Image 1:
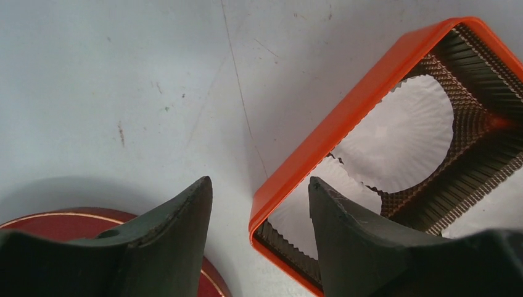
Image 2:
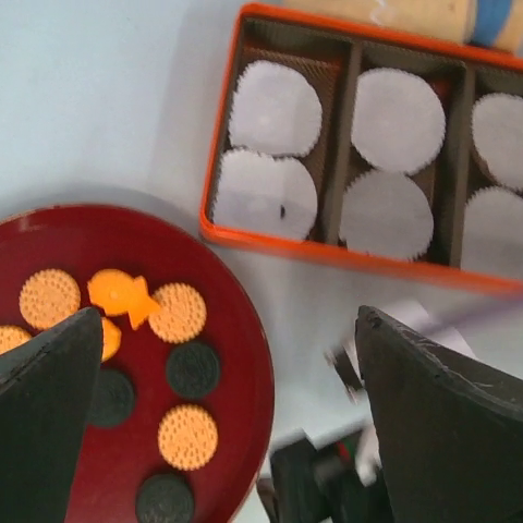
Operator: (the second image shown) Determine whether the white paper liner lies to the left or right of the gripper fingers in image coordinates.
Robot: right
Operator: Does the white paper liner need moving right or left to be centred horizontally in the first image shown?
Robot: left
